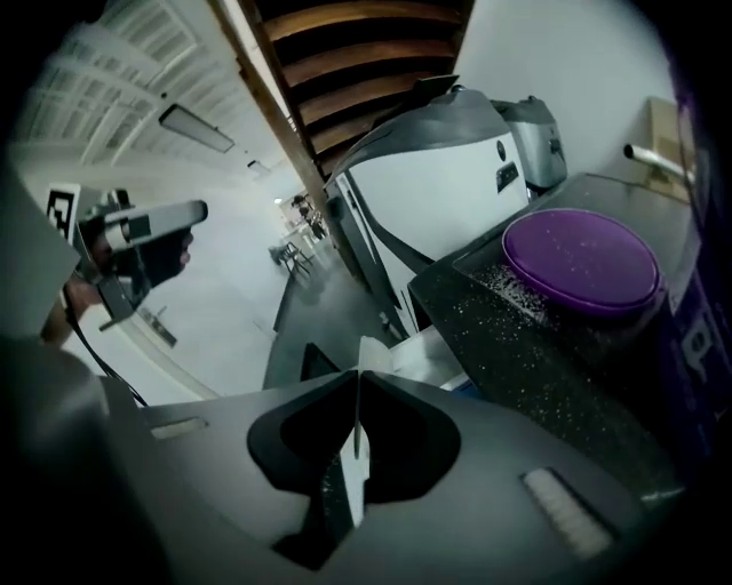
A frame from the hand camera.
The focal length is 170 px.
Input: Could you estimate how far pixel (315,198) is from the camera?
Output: 1.27 m
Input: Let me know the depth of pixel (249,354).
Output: 1.44 m
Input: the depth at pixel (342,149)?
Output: 1.21 m
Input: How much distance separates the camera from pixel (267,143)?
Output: 2.42 m
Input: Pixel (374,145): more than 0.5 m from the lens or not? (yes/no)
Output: No
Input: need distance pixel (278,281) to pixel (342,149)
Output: 2.19 m
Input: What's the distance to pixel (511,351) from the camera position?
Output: 0.08 m
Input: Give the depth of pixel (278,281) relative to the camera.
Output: 2.69 m
